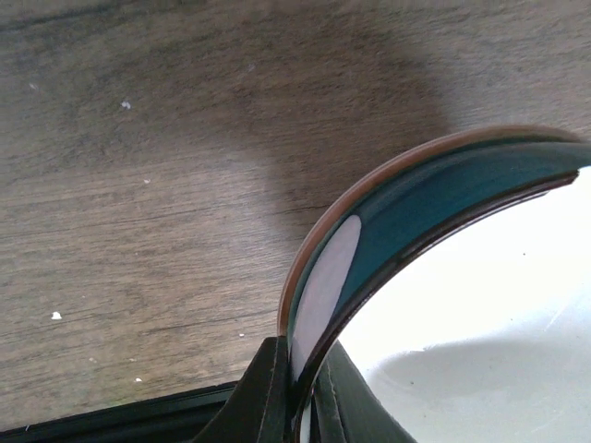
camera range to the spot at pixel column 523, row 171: 71 mm.
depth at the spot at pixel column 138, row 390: 196 mm.
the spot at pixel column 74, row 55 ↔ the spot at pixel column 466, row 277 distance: 146 mm.
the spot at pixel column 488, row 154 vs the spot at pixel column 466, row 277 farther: The spot at pixel column 466, row 277.
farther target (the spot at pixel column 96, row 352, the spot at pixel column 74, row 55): The spot at pixel column 96, row 352.
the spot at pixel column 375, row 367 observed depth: 116 mm.
